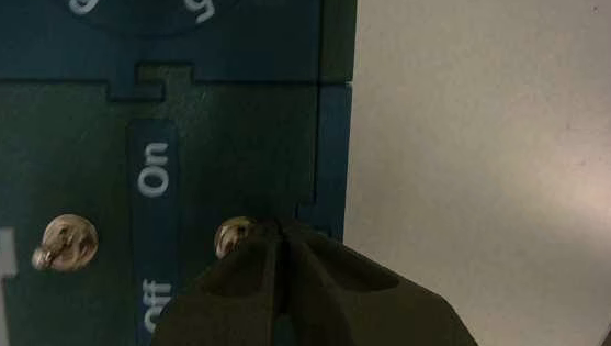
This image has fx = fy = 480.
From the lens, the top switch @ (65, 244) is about 138 mm away.
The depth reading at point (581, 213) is 273 mm.
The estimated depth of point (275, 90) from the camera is 139 mm.
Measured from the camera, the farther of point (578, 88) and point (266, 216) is point (578, 88).
